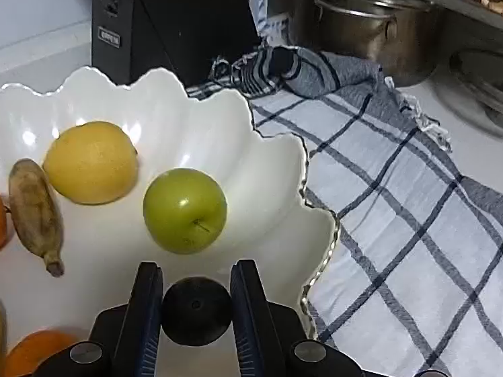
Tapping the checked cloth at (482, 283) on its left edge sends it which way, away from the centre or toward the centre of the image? Away from the centre
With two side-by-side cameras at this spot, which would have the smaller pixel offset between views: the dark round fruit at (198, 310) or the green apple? The green apple
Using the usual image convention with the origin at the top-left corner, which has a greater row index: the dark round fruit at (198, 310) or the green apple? The dark round fruit
